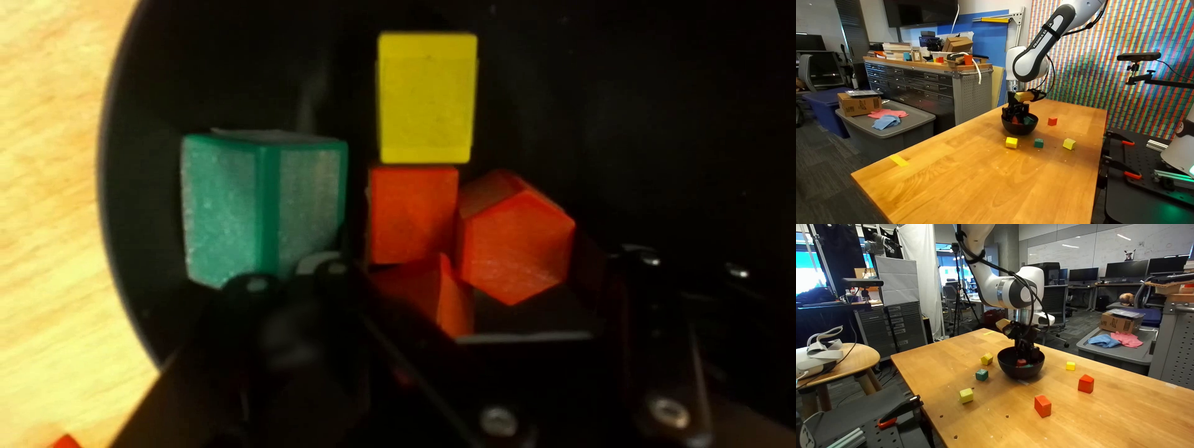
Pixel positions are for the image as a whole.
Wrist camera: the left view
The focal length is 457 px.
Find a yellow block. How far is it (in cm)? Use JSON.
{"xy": [428, 100], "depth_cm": 13.0}
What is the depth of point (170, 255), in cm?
13.8
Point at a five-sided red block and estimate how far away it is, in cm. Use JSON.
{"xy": [516, 248], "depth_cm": 14.3}
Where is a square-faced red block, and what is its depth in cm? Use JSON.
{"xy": [414, 214], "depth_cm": 14.6}
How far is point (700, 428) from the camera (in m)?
0.066
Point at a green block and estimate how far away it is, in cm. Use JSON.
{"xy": [224, 205], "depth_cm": 12.5}
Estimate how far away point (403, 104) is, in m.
0.130
